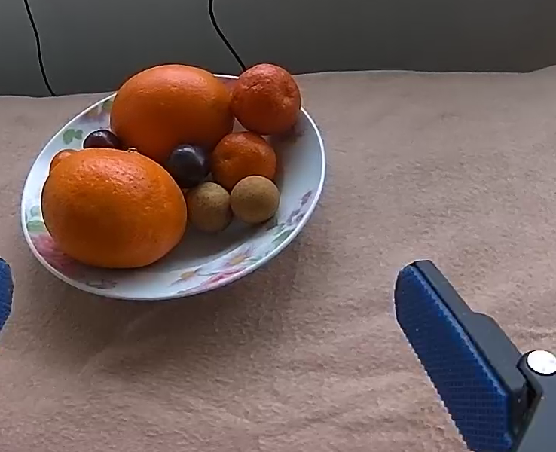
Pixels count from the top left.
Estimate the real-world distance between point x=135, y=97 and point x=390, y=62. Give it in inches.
They're about 13.3 in apart.
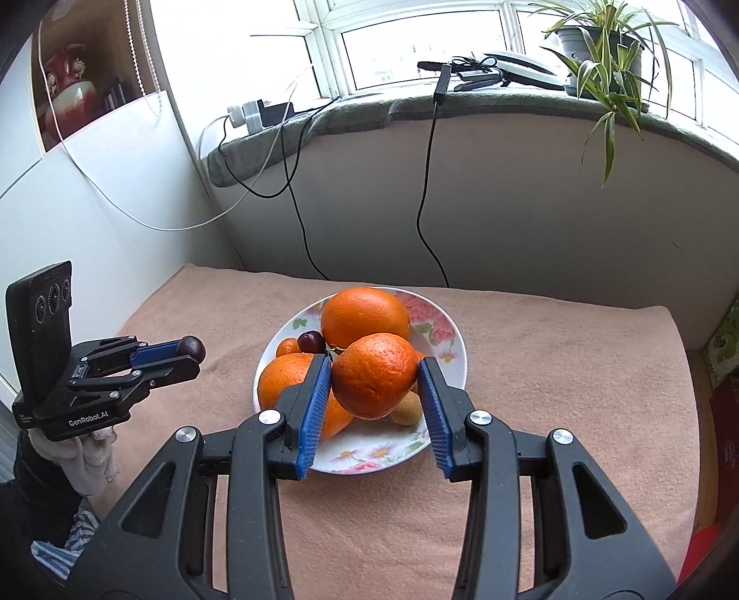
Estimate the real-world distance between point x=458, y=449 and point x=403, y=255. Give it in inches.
They're about 16.2 in apart.
